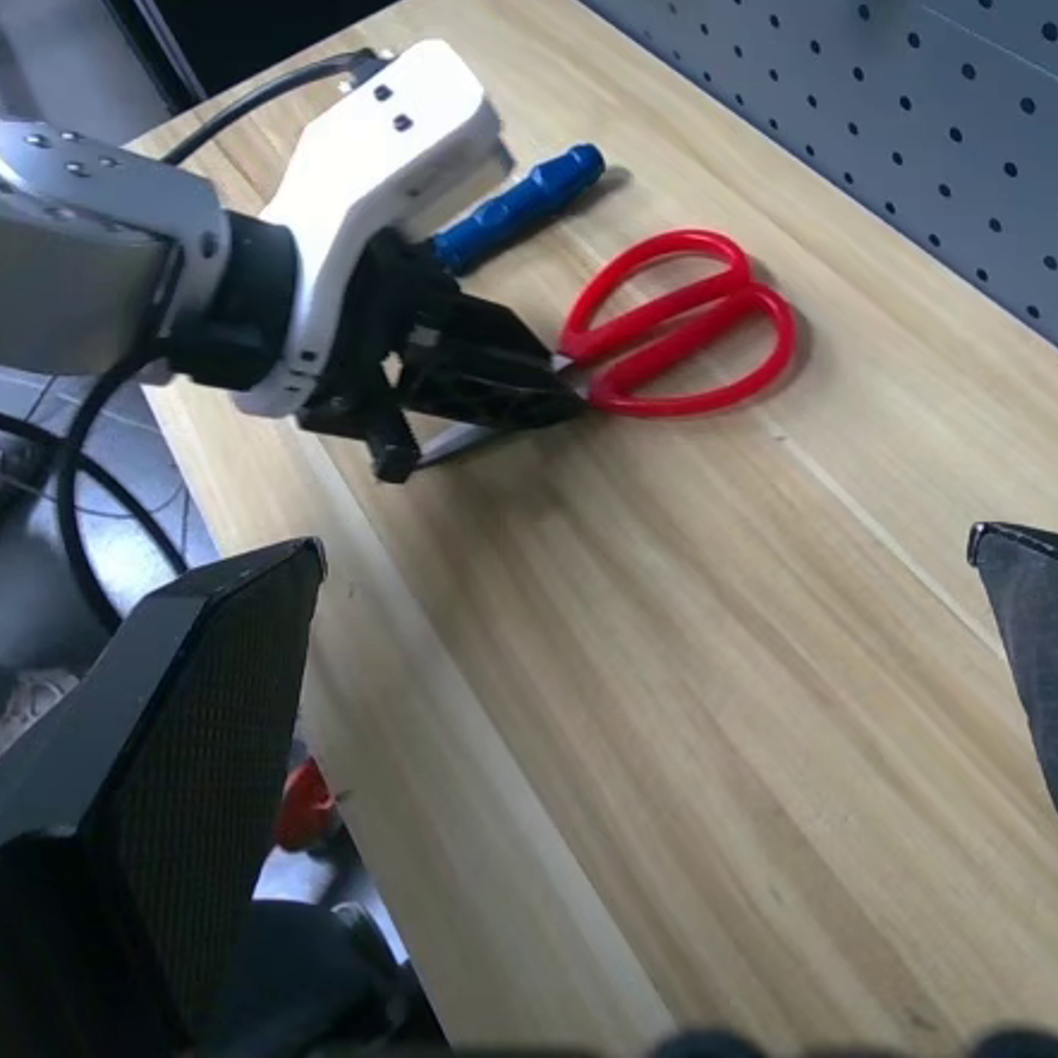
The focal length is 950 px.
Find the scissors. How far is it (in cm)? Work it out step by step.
Pixel: (637, 345)
Edge pixels: (591, 409), (750, 271)
Apparent size = sqrt((750 - 591)**2 + (409 - 271)**2) = 211 px
True size ~ 8.5 cm
Depth = focal length * true size / apparent size = 950 * 8.5 / 211 = 38.3 cm
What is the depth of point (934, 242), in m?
0.37
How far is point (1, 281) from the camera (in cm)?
23.1
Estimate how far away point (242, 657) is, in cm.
8.2
